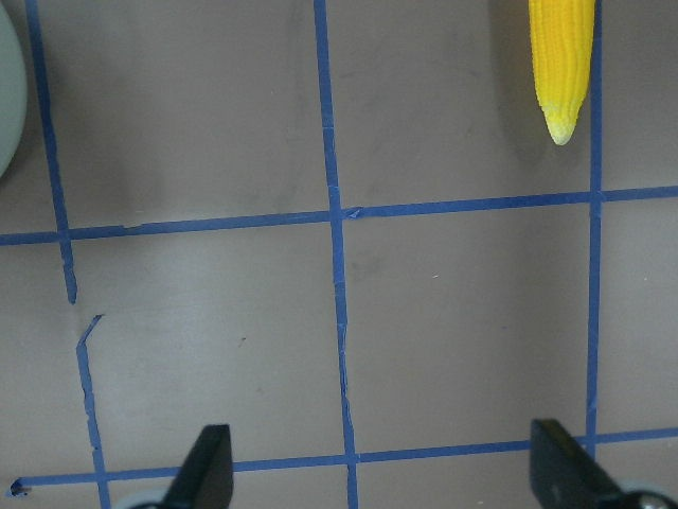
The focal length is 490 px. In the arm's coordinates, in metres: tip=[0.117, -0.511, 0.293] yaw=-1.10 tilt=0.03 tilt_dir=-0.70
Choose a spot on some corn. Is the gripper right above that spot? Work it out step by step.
Corn: at (561, 23)
Spot straight below the gripper: (348, 289)
Gap right in the picture ≈ 0.170 m
Gap up in the picture ≈ 0.214 m
Picture right, in the arm's axes = (cos(yaw), sin(yaw)) = (cos(-1.10), sin(-1.10)) = (0.454, -0.891)
Picture up, in the arm's axes = (-sin(yaw), cos(yaw)) = (0.891, 0.454)
Move = gap right * picture right + gap up * picture up = 0.170 * (0.454, -0.891) + 0.214 * (0.891, 0.454) = (0.268, -0.054) m
New position = tip + move = (0.117, -0.511) + (0.268, -0.054) = (0.385, -0.565) m
Distance to move = sqrt(0.268^2 + (-0.054)^2) = 0.273 m
Lined up (within 0.02 m)? 0.273 >= 0.02, so no
